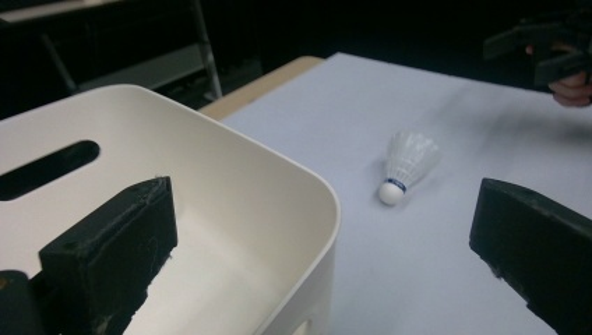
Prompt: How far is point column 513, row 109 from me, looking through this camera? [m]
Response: 0.49 m

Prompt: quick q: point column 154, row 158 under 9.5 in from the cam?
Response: no

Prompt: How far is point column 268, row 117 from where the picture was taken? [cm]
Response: 52 cm

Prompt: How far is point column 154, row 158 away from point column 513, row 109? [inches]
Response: 21 in

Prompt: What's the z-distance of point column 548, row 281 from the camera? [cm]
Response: 7 cm

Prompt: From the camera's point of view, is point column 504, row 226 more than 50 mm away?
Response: yes

